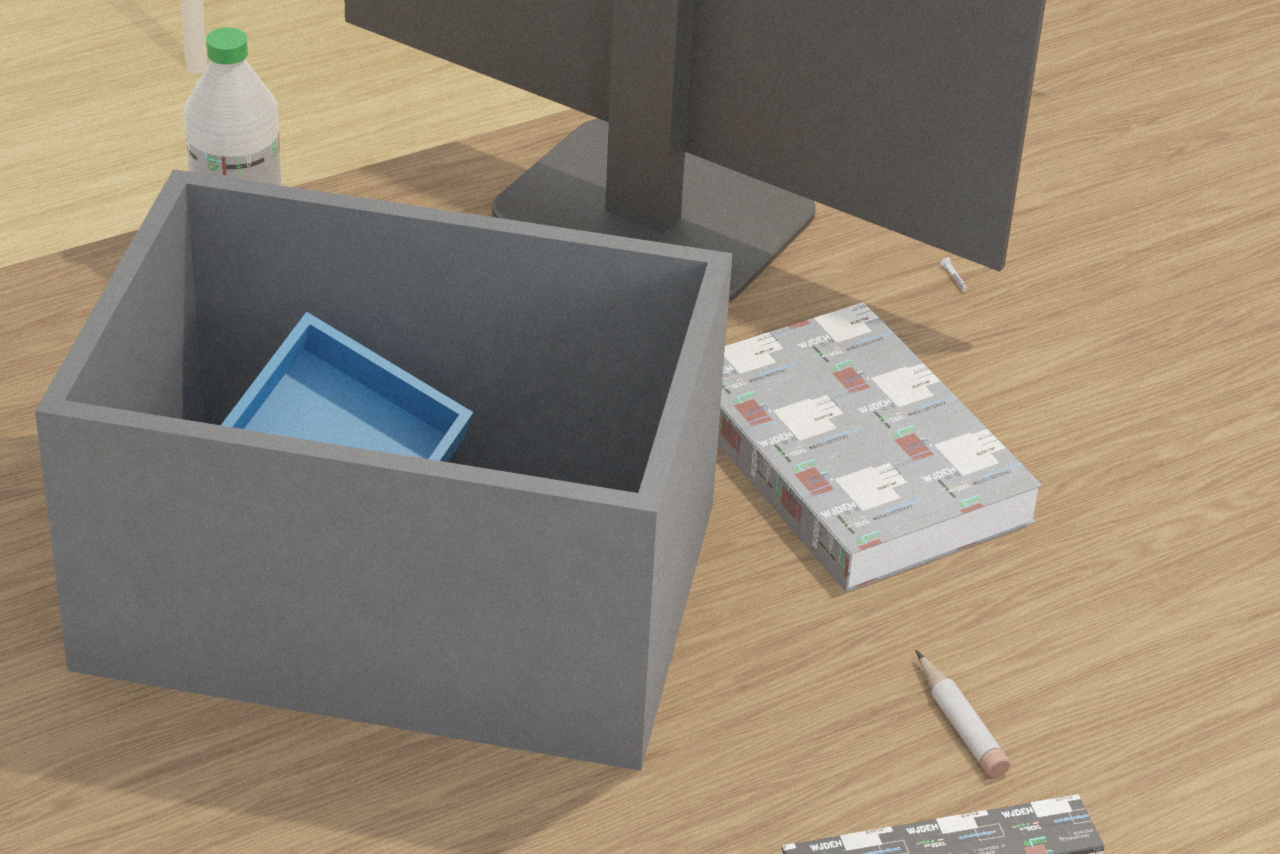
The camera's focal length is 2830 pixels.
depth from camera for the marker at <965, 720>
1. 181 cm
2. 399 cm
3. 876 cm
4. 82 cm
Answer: 1.
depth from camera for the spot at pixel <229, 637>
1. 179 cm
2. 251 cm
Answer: 1.
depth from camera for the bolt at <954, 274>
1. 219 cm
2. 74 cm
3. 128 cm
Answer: 1.
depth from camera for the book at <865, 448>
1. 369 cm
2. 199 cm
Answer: 2.
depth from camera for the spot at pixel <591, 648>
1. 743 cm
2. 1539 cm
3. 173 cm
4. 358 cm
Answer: 3.
